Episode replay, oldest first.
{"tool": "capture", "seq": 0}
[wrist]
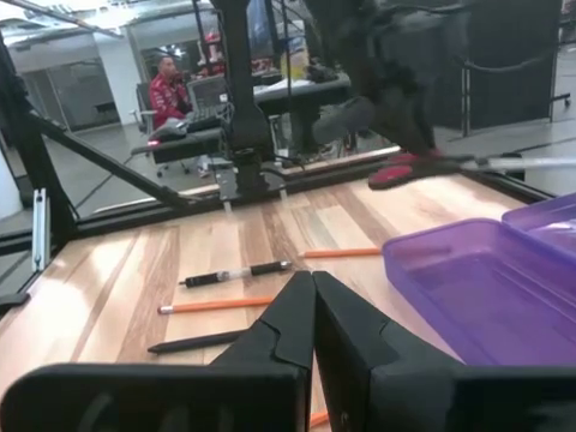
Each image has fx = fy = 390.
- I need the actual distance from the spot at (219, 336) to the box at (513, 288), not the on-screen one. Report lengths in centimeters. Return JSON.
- {"estimate_cm": 29.3}
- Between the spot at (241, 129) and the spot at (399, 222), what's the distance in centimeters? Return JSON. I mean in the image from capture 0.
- {"estimate_cm": 30.8}
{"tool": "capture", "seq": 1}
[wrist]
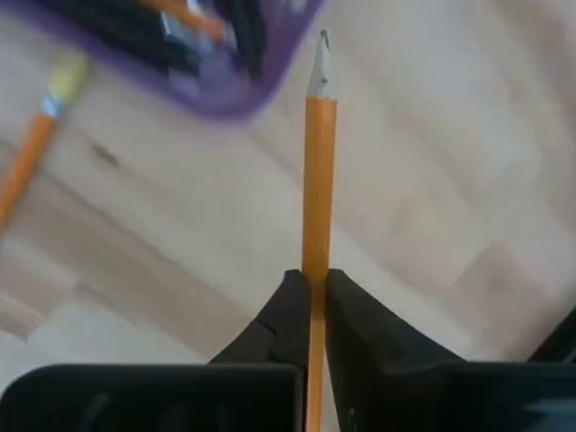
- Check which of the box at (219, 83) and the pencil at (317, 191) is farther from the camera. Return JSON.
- {"estimate": "box"}
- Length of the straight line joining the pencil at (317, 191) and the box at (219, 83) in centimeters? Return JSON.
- {"estimate_cm": 11.3}
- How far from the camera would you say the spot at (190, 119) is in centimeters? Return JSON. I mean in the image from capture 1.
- {"estimate_cm": 18.8}
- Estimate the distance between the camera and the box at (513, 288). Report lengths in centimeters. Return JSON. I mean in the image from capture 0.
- {"estimate_cm": 38.6}
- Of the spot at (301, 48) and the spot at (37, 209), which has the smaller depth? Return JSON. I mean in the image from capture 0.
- {"estimate": "spot at (37, 209)"}
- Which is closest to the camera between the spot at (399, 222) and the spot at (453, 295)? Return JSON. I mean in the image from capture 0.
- {"estimate": "spot at (453, 295)"}
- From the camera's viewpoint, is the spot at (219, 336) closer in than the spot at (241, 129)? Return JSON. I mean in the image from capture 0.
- {"estimate": true}
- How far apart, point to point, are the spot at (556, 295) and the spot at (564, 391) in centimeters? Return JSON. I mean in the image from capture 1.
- {"estimate_cm": 31.1}
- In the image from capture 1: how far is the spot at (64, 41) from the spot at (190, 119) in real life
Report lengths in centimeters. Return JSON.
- {"estimate_cm": 6.2}
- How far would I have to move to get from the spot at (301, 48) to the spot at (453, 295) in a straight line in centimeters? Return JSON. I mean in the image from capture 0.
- {"estimate_cm": 125.5}
